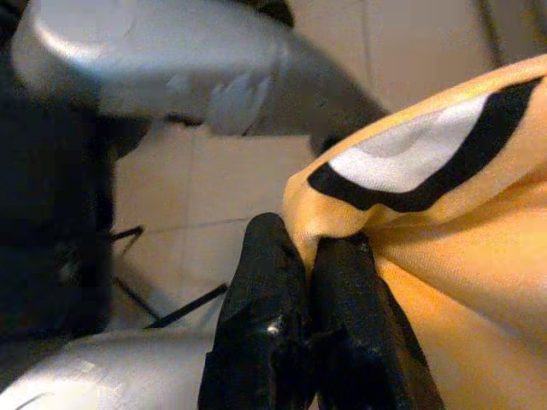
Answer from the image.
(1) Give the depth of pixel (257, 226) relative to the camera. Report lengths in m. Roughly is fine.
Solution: 0.08m
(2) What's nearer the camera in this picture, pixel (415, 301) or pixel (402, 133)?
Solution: pixel (402, 133)
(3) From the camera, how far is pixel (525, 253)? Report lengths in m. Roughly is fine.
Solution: 0.07m
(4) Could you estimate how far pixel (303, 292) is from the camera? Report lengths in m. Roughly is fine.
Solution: 0.07m
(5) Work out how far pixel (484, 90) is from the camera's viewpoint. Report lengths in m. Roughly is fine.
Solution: 0.06m
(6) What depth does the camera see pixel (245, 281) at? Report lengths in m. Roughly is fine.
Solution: 0.07m
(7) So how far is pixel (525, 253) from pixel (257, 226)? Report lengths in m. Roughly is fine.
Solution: 0.06m
